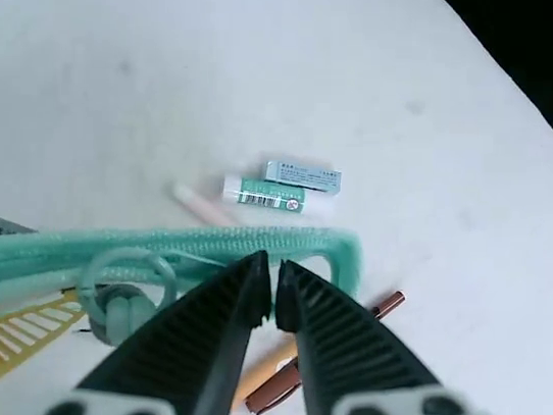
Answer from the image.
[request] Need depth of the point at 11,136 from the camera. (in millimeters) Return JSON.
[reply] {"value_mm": 305}
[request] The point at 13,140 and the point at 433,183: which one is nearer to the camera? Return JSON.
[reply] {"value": "point at 13,140"}
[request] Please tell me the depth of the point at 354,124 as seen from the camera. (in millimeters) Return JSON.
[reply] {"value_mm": 354}
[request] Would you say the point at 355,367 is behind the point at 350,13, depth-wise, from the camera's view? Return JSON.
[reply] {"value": false}
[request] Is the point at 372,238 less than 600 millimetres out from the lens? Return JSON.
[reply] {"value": true}
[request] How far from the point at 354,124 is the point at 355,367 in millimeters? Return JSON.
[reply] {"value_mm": 285}
